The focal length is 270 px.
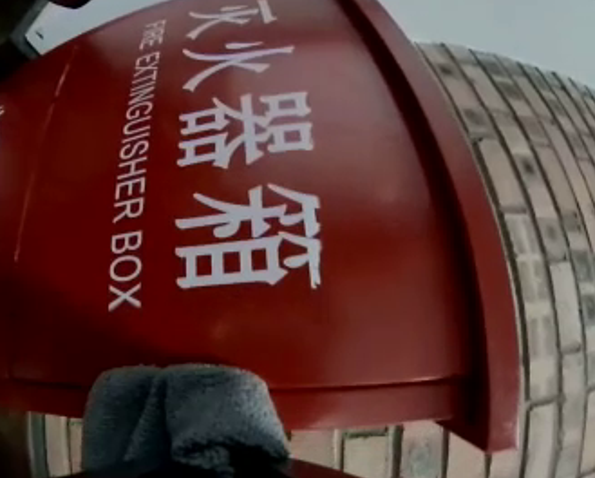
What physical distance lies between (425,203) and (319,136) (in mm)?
56

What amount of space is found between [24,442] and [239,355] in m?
0.398

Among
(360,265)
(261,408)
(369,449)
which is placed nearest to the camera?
(261,408)

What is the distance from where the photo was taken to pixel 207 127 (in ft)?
0.450

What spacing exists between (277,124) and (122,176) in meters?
0.083

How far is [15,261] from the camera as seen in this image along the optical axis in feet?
0.361

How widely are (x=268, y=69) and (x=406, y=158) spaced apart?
0.089 meters

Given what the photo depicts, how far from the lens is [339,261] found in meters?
0.111

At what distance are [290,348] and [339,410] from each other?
3.0cm

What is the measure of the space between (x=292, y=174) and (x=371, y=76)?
0.080 metres

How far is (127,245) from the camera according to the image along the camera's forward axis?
0.113 metres

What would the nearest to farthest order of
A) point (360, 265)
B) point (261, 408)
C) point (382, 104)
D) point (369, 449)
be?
point (261, 408)
point (360, 265)
point (382, 104)
point (369, 449)

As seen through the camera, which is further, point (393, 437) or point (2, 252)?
point (393, 437)

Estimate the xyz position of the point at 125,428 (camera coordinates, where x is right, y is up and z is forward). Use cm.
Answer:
(-7.0, -7.8, 8.0)

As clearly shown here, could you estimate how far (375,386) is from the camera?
0.309 ft

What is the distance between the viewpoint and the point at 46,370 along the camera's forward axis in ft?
0.286

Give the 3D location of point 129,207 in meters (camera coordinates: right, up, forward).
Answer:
(-0.080, 0.019, 0.120)

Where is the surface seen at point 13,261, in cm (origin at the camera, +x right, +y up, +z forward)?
(-16.6, -0.2, 11.0)

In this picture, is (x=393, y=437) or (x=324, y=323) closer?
(x=324, y=323)

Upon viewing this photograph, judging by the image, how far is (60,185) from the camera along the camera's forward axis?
0.128 m

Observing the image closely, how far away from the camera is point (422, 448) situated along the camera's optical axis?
24.2 centimetres

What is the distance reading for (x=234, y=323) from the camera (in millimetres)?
101

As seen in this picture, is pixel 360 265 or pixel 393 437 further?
pixel 393 437
